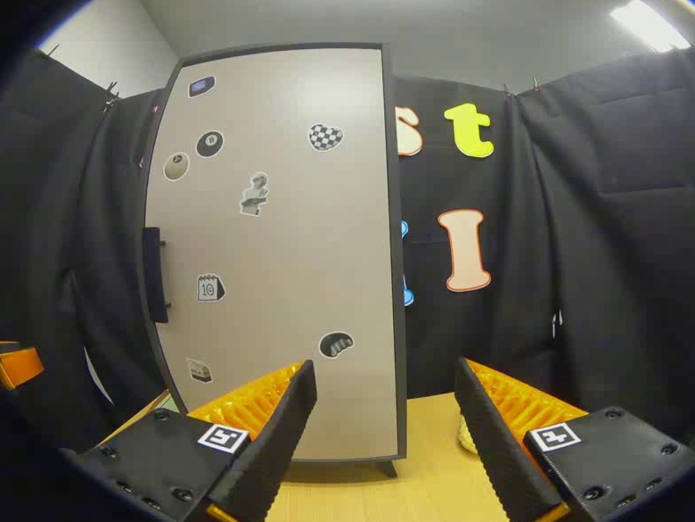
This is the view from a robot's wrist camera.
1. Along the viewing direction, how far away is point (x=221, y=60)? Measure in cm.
33.0
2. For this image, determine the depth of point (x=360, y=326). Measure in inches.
14.7
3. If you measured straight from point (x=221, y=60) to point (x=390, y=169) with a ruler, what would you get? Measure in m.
0.372
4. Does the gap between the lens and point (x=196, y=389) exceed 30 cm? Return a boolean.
true
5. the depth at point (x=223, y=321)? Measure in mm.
362
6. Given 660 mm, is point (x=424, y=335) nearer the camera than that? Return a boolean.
false
